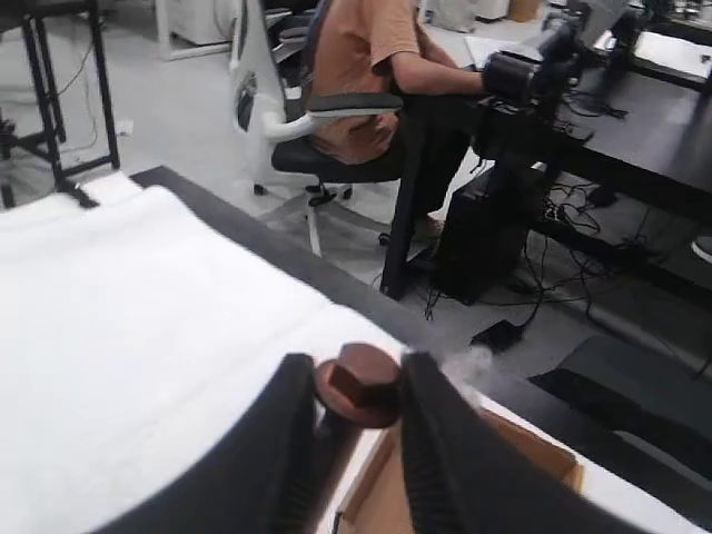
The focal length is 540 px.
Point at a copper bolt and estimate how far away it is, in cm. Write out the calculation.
Location: (356, 385)
Edges: (357, 343), (357, 425)
Size in the image = 425 - 343 = 82 px
Physical size ~ 1.7 cm
Distance from the camera = focal length * physical size / size in the image = 540 * 1.7 / 82 = 11.2 cm
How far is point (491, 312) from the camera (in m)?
1.675
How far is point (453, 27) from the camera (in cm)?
389.1
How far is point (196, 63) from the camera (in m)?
2.948
